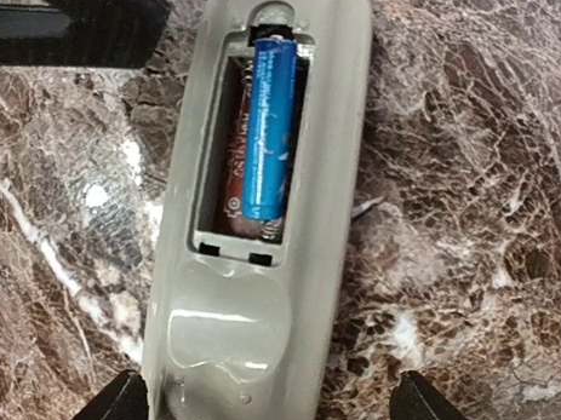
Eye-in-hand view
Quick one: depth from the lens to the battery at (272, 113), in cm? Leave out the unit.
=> 10
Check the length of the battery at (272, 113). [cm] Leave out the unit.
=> 4
